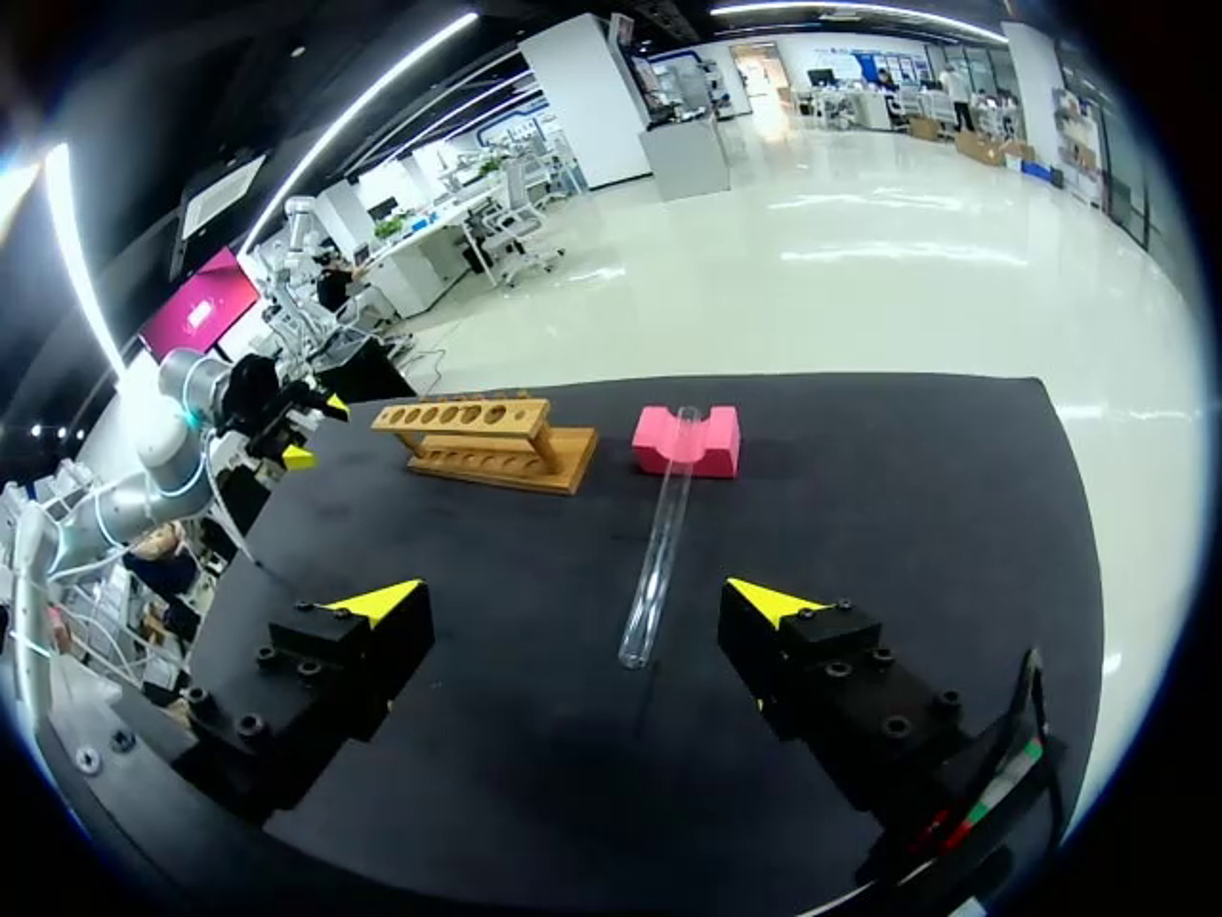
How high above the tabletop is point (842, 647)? 17.1 centimetres
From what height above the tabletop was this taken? 26.6 centimetres
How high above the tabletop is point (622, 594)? 0.0 centimetres
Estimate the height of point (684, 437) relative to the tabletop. 2.5 centimetres
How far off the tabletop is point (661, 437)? 3.5 centimetres
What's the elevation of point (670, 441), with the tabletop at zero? 2.9 centimetres
